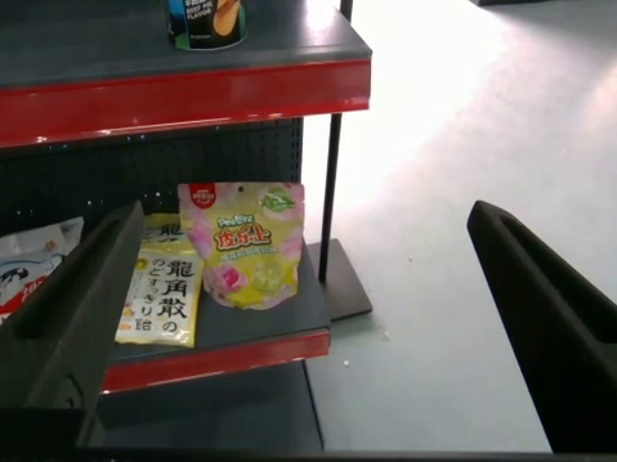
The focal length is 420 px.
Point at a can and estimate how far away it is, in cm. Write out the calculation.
Location: (205, 19)
Edges: (168, 24), (245, 24)
Apparent size = 245 - 168 = 77 px
Actual size ≈ 6.0 cm
Depth = focal length × actual size / apparent size = 420 × 6.0 / 77 = 32.7 cm
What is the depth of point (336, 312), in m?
1.252
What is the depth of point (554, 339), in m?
0.087
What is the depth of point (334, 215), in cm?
157.5
